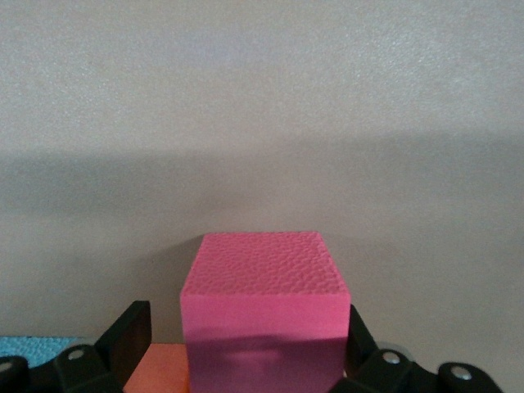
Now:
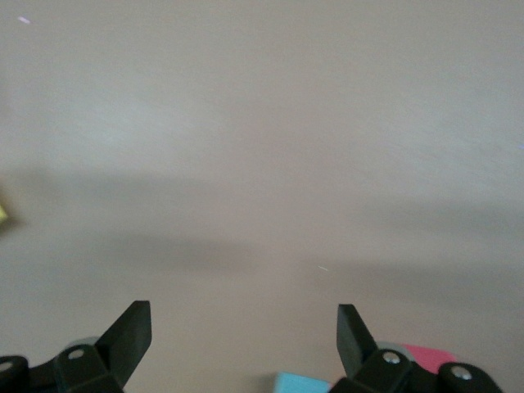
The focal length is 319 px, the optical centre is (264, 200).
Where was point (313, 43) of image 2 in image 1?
out of view
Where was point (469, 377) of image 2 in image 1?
on the gripper
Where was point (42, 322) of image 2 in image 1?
out of view
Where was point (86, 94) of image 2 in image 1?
out of view
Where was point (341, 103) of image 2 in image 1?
out of view
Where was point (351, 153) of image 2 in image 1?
out of view
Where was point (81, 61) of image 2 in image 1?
out of view
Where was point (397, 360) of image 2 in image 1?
on the gripper
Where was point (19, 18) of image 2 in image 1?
out of view
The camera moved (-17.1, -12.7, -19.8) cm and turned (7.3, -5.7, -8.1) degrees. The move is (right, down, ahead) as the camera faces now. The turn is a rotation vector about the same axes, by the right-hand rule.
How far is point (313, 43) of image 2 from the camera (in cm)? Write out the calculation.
Match in image 1: out of view, so can't triangulate
Estimated depth ≈ 33.3 cm
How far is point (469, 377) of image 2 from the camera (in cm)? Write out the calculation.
Match in image 1: it moves with the camera, so can't triangulate
Estimated depth ≈ 9.3 cm
